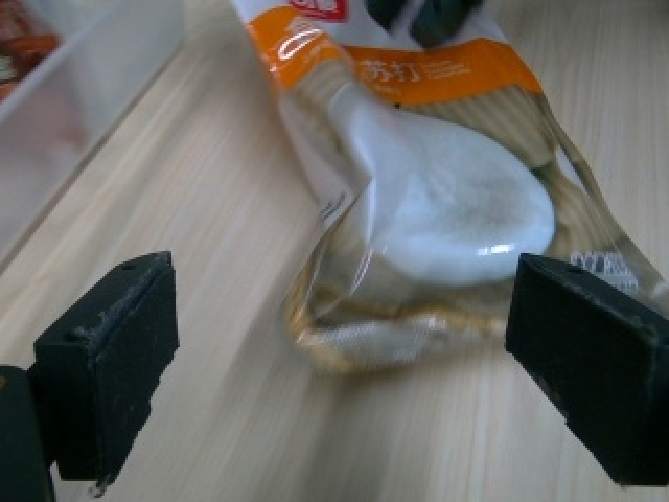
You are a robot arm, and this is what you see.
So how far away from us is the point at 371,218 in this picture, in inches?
5.5 inches

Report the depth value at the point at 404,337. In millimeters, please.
141 millimeters

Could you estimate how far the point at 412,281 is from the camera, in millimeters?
142 millimeters

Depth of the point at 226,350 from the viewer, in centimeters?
14.8 centimeters

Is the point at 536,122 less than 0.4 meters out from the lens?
Yes

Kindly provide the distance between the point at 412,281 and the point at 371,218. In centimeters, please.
2.3 centimeters

